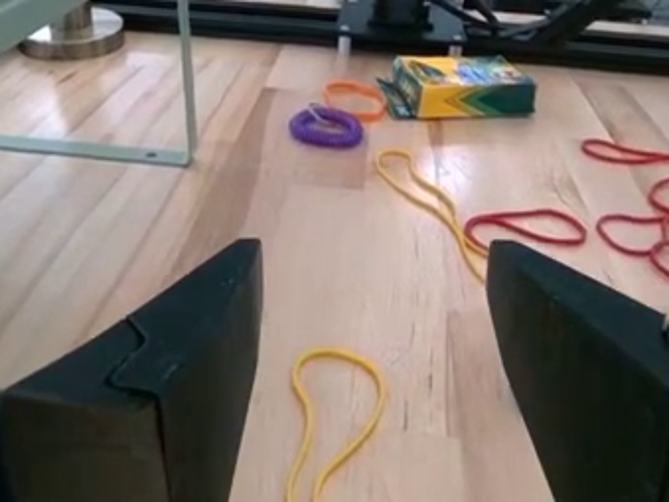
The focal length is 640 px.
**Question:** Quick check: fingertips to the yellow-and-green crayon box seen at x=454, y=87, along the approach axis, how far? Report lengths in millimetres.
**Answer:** 387

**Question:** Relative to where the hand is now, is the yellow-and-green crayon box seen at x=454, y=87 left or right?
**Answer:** right

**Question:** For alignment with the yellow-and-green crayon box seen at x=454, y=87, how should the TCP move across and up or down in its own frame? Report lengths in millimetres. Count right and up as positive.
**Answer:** [92, -59]

